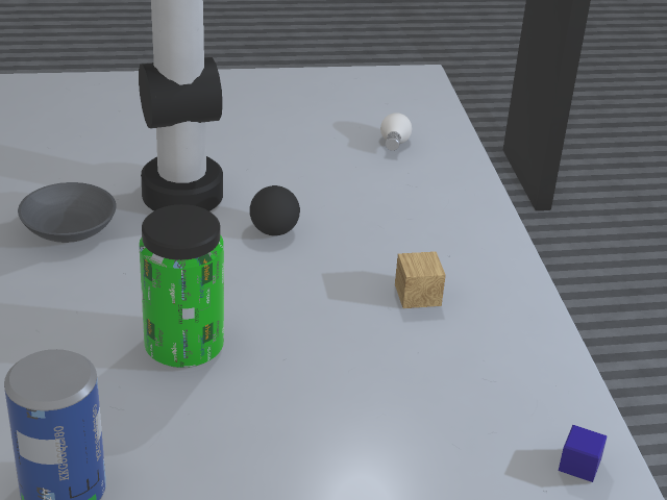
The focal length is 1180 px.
Prompt: Guess how far the can at (56,426) is from the lens. Give it in inches.
Response: The camera is separated from the can at (56,426) by 33.9 inches.

Prompt: quick q: the ball at (274,210) farther from cam than point (100,396)?
Response: yep

Prompt: Determine whether the block at (583,453) is positioned at a distance of less than 16 inches from the camera.
Response: nope

Prompt: From where this photo was taken, how far away is point (82,221) (inches)?
Response: Point (82,221) is at a depth of 49.0 inches.

Prompt: Checking: how far is the block at (583,453) from the can at (56,426) (inches)?
Response: From the block at (583,453) to the can at (56,426) it is 16.5 inches.

Prompt: Camera distance of point (158,229) (inches)?
Response: Point (158,229) appears at a camera distance of 39.7 inches.

Prompt: How far away from the viewer does point (232,234) sit (inches)?
Response: Point (232,234) has a depth from the camera of 49.0 inches.

Prompt: What's the depth to point (380,325) (inches)?
Response: Seen from the camera, point (380,325) lies at a depth of 44.7 inches.

